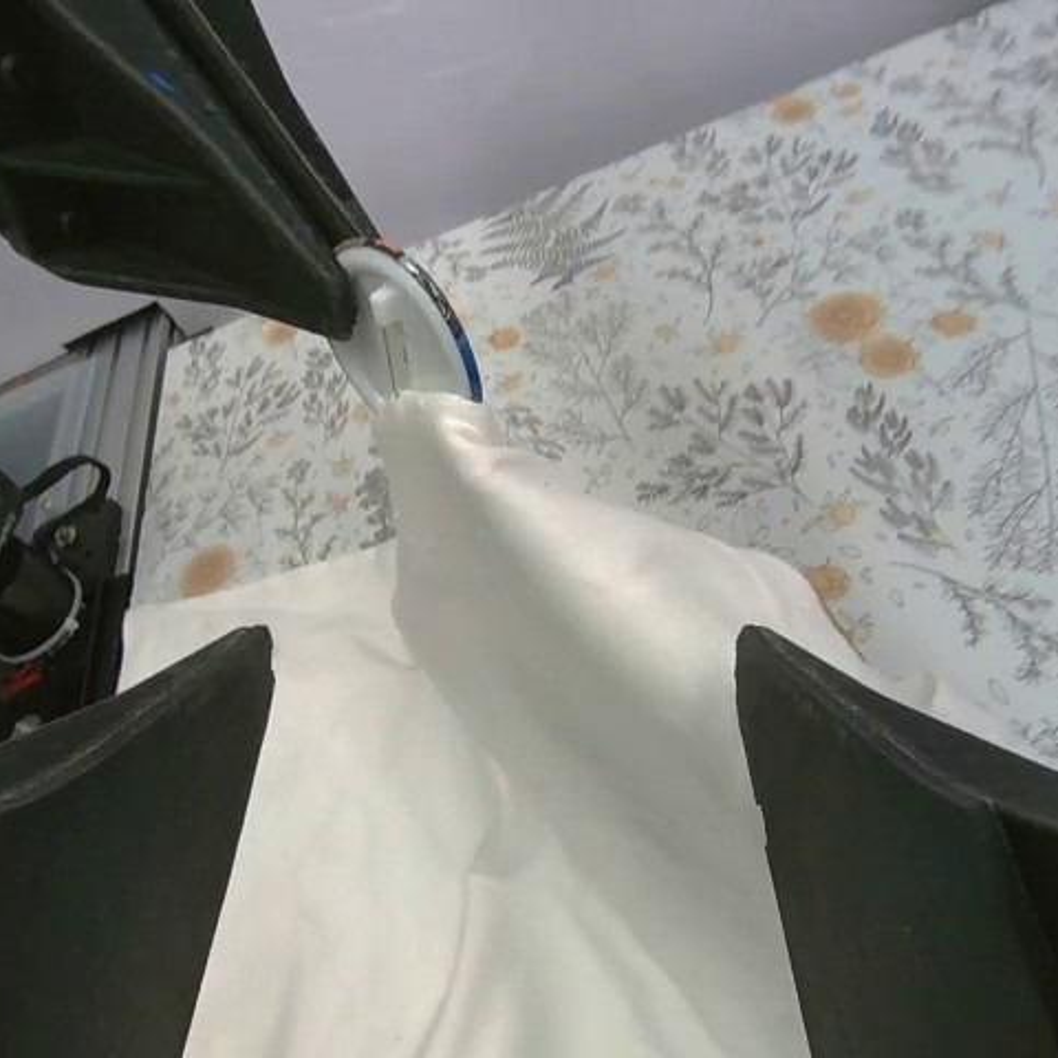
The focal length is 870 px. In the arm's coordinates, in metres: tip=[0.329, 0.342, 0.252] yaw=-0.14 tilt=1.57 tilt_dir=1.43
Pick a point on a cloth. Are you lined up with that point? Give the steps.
Cloth: at (501, 854)
Spot straight below the gripper: (702, 971)
Offset right in the image ≈ -0.079 m
Offset up in the image ≈ 0.052 m
Image right, in the arm's axes = (cos(yaw), sin(yaw)) = (cos(-0.14), sin(-0.14)) = (0.990, -0.140)
Image up, in the arm's axes = (-sin(yaw), cos(yaw)) = (0.140, 0.990)
Move = offset right · image right + offset up · image up = -0.079 · (0.990, -0.140) + 0.052 · (0.140, 0.990) = (-0.071, 0.063) m
Target = tip + move = (0.329, 0.342) + (-0.071, 0.063) = (0.258, 0.405) m
Distance to move = √((-0.071)² + 0.063²) = 0.095 m
Lined up (within 0.02 m)? 0.095 ≥ 0.02, so no
